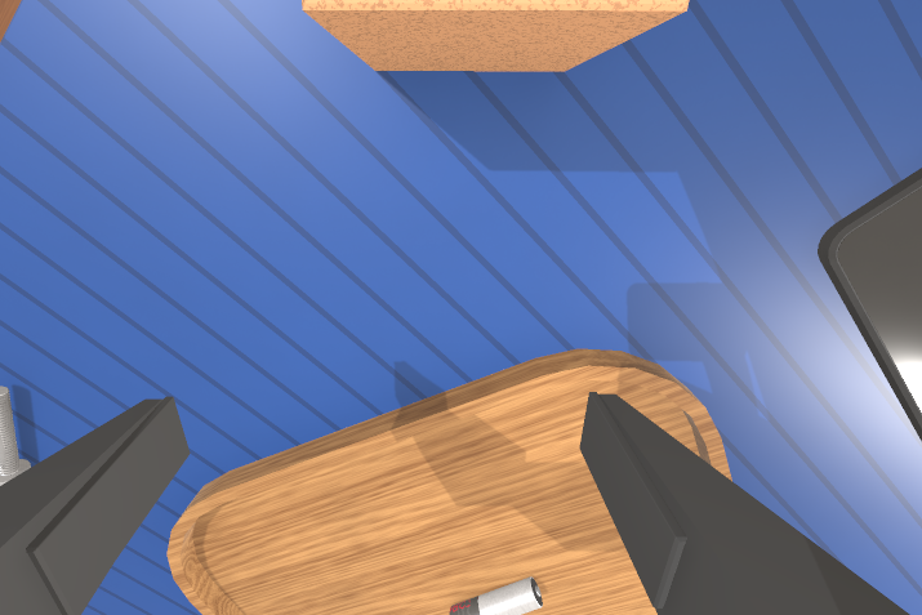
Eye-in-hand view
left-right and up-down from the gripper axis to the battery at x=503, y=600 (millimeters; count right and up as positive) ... (50, -171)
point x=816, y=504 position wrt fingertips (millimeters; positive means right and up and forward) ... (204, -113, 73)
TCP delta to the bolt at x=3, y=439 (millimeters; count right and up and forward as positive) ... (-188, -73, 82)
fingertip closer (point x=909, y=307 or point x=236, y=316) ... point x=236, y=316
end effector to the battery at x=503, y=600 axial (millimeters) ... 65
